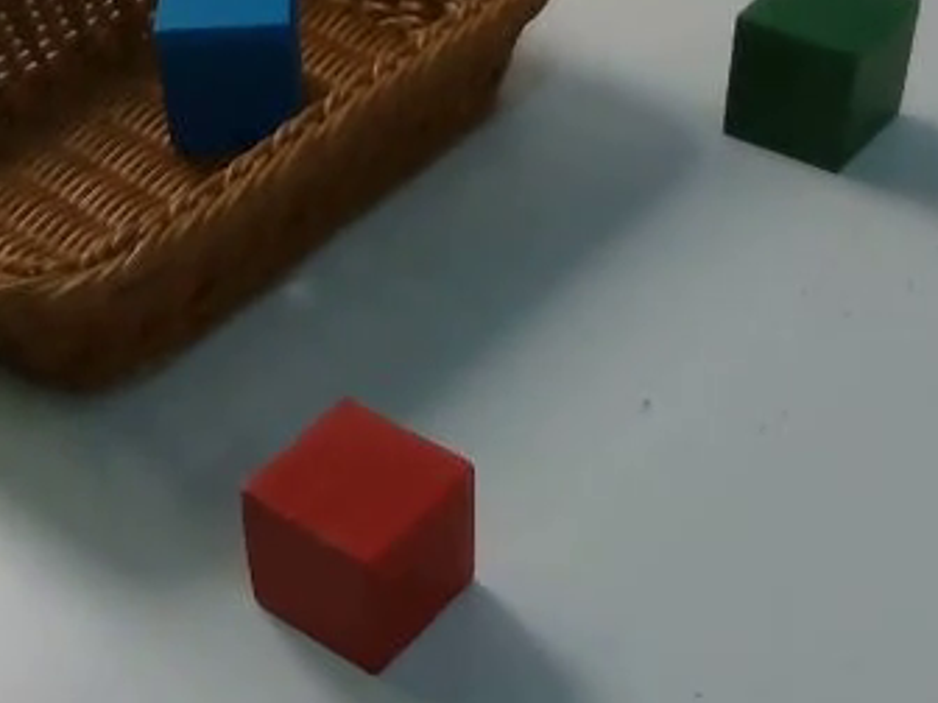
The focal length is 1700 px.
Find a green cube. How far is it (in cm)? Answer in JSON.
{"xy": [819, 68], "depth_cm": 63.6}
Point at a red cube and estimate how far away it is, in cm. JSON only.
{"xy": [361, 514], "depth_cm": 48.7}
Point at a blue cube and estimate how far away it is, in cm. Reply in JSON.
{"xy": [224, 23], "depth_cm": 63.9}
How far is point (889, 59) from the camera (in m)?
0.645
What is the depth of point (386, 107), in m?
0.607
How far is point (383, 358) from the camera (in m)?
0.607
